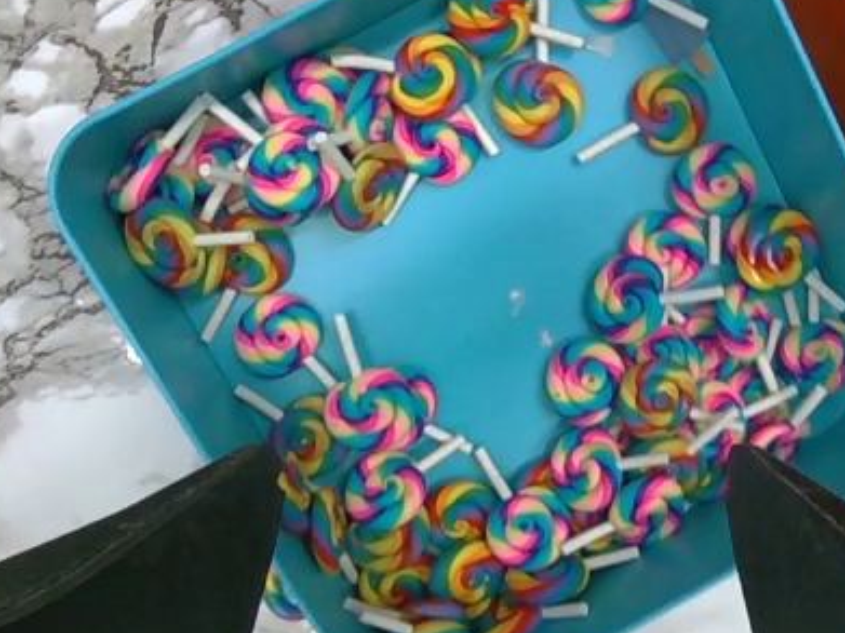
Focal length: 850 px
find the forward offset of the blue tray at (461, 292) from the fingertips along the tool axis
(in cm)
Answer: Around 10.5 cm to go.
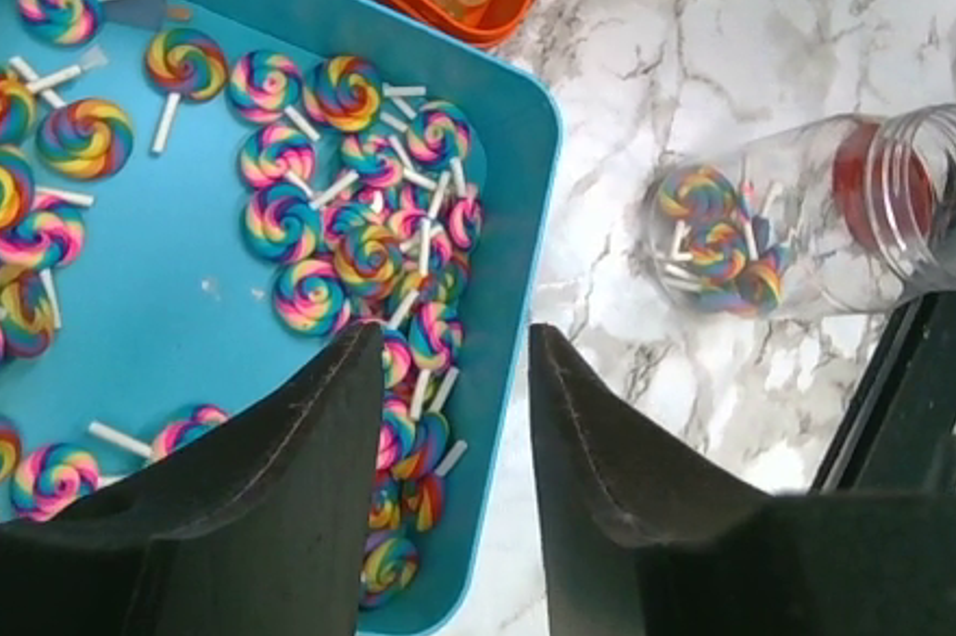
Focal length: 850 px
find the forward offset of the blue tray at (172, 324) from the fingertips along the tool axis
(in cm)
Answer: Around 7.3 cm to go.
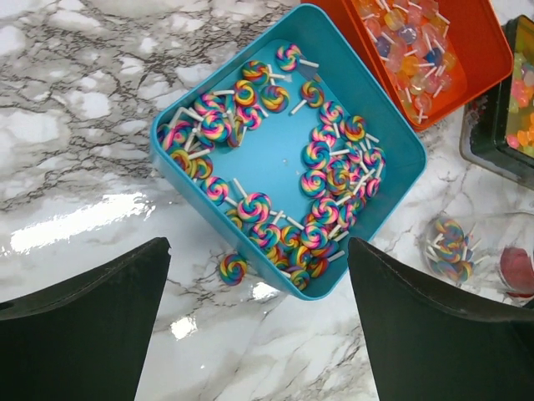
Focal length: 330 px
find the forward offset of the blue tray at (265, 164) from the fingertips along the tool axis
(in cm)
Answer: Around 14.0 cm to go.
